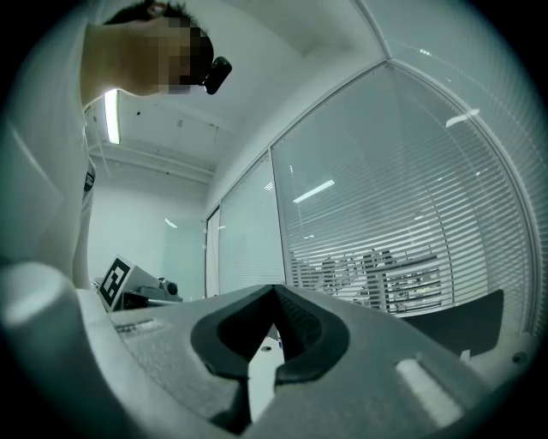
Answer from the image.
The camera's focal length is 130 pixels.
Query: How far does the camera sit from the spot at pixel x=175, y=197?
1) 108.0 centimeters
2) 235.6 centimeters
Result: 2) 235.6 centimeters
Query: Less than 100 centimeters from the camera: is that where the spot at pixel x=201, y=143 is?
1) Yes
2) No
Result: 2) No
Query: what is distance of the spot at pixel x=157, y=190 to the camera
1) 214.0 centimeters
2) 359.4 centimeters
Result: 1) 214.0 centimeters
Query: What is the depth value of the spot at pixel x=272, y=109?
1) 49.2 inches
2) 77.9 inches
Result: 1) 49.2 inches
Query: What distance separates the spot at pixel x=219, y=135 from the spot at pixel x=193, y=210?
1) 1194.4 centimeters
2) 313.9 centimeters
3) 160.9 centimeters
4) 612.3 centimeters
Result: 3) 160.9 centimeters
